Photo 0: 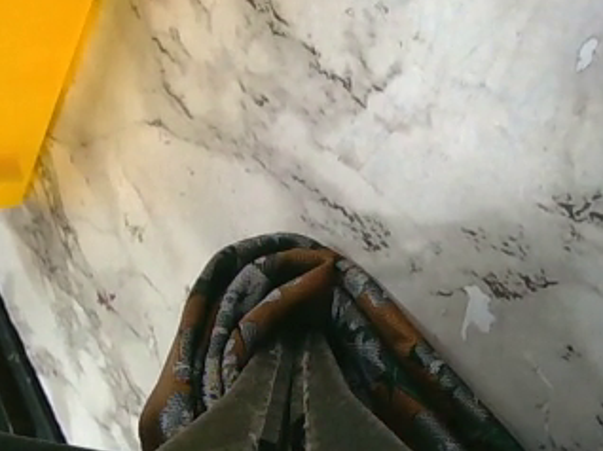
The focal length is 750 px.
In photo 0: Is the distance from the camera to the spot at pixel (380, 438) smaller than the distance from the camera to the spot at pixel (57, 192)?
Yes.
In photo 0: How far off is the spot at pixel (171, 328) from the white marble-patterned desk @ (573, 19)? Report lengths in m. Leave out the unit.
0.141
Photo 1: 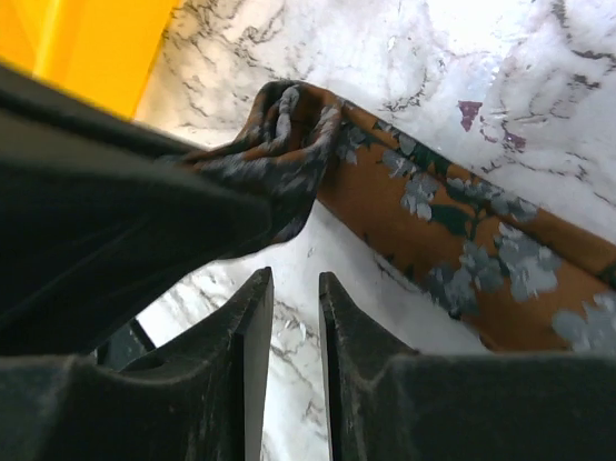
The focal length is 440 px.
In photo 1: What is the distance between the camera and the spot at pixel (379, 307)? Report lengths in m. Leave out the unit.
0.164
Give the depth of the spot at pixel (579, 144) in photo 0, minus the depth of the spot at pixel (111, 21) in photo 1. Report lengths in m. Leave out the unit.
-0.109
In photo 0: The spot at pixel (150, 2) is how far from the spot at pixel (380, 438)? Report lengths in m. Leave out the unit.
0.153
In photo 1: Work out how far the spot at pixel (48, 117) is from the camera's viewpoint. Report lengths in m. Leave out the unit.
0.085
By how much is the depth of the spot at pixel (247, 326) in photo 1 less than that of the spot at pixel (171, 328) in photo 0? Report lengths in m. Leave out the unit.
0.103
